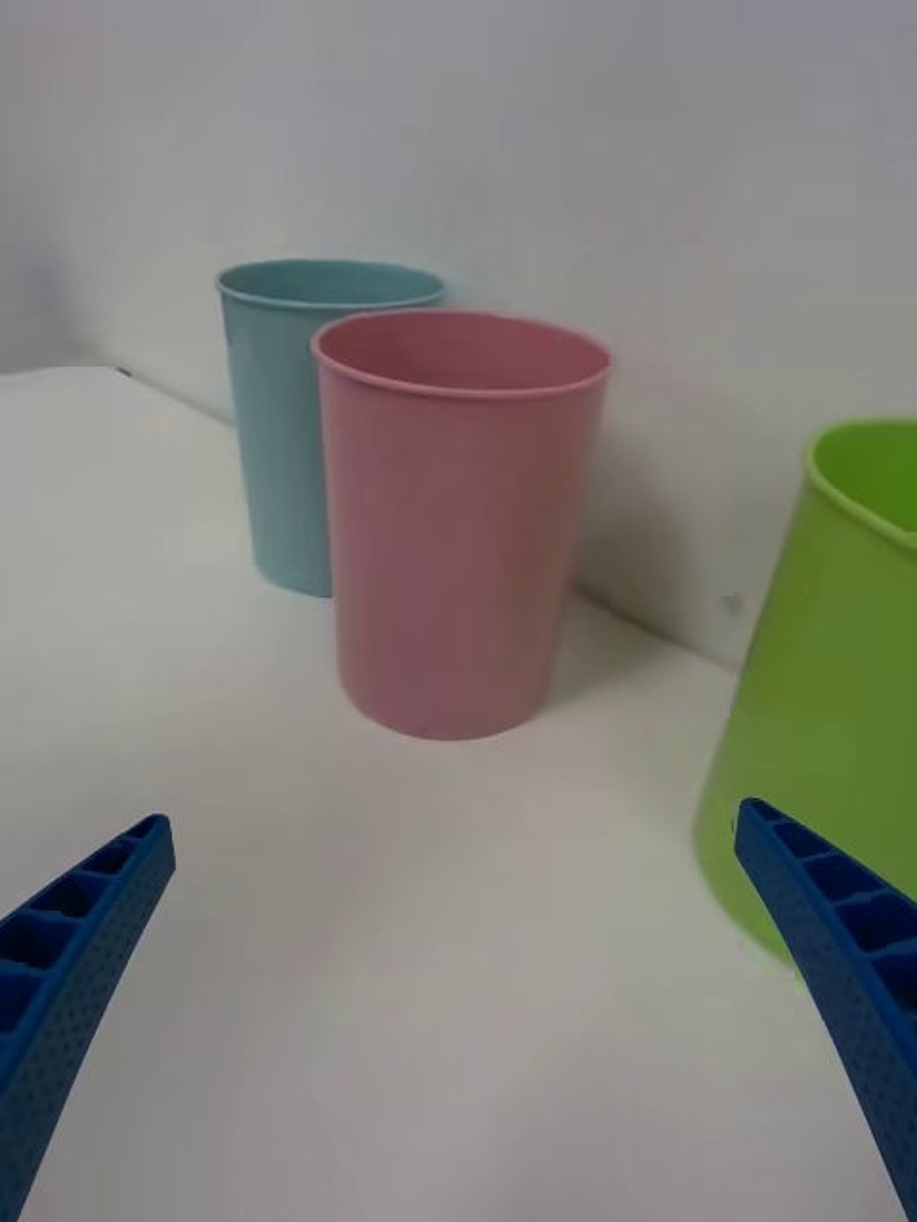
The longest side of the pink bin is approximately 26.8 cm.
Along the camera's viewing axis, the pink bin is 38.6 cm out.
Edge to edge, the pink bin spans 14.1 cm.
